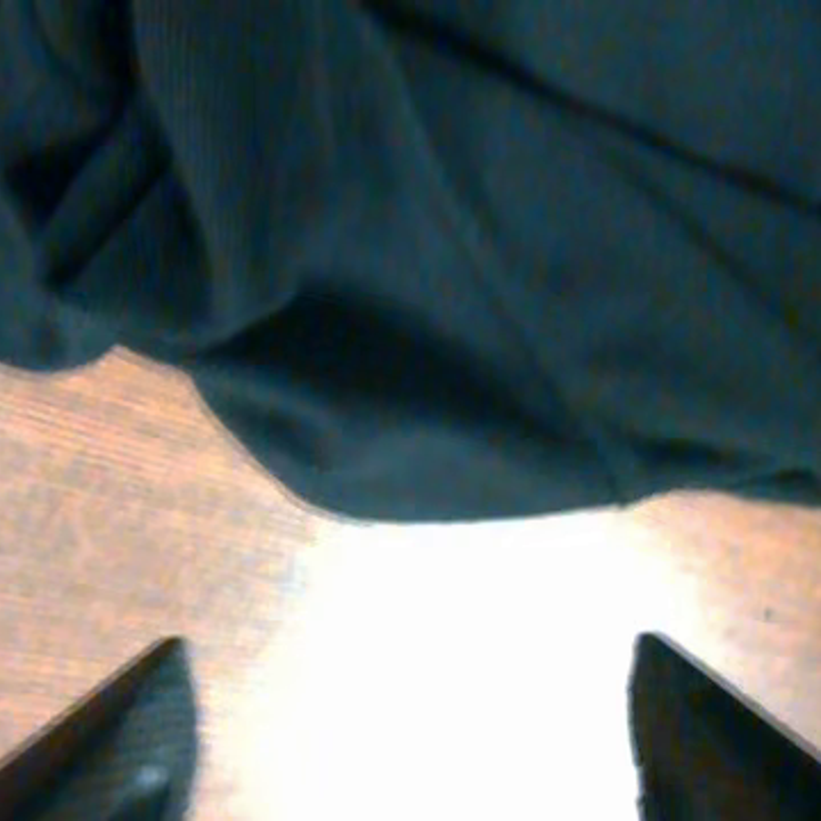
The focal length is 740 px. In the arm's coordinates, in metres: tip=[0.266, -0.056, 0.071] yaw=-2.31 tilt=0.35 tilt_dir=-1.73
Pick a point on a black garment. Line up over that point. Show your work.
Black garment: at (555, 254)
Where the gripper would land: (311, 472)
Offset right in the image ≈ 0.058 m
Offset up in the image ≈ 0.048 m
Image right, in the arm's axes = (cos(yaw), sin(yaw)) = (cos(-2.31), sin(-2.31)) = (-0.674, -0.739)
Image up, in the arm's axes = (-sin(yaw), cos(yaw)) = (0.739, -0.674)
Move = offset right * image right + offset up * image up = 0.058 * (-0.674, -0.739) + 0.048 * (0.739, -0.674) = (-0.004, -0.075) m
Goal = tip + move = (0.266, -0.056) + (-0.004, -0.075) = (0.262, -0.131) m
Length of the move = sqrt((-0.004)^2 + (-0.075)^2) = 0.075 m
Lined up before the move (within 0.02 m)? 0.075 >= 0.02, so no
